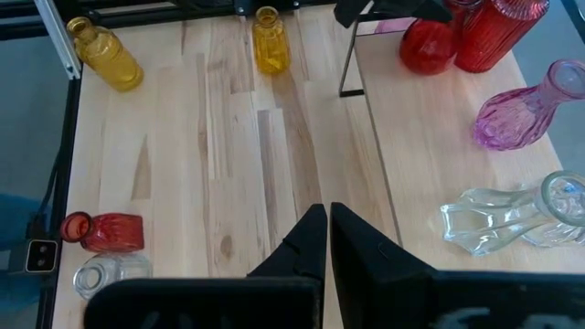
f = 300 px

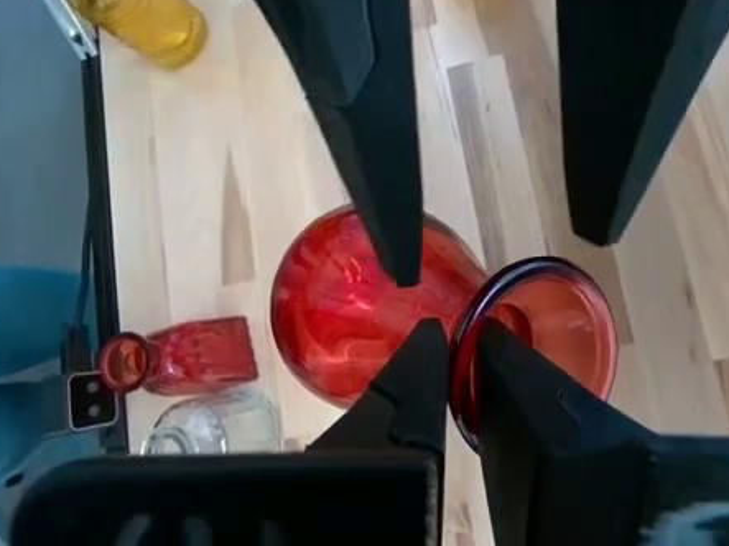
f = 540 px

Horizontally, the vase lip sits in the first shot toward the right.
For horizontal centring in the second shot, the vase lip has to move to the left.
